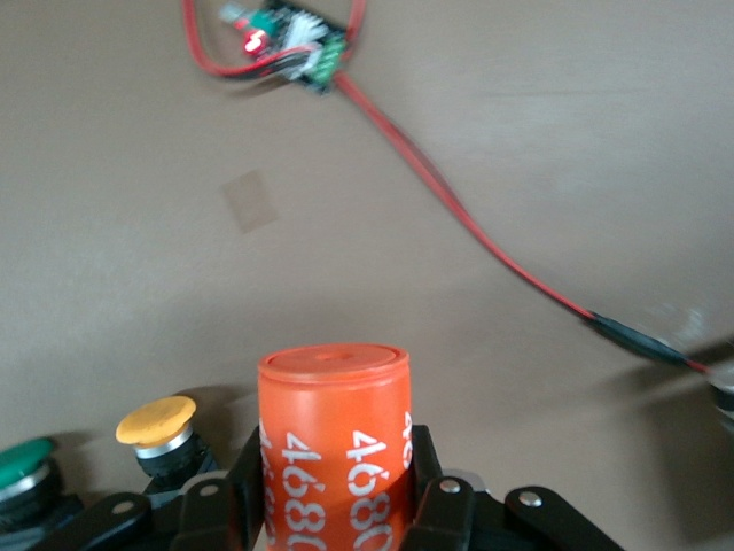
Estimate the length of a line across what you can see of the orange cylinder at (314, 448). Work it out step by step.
Real size: about 4.2 cm
Edges: (261, 450), (410, 445)
Size in pixels = sqrt((410 - 261)^2 + (450 - 445)^2) = 149 px
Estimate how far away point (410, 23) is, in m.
0.231
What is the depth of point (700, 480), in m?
0.259
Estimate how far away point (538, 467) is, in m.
0.259
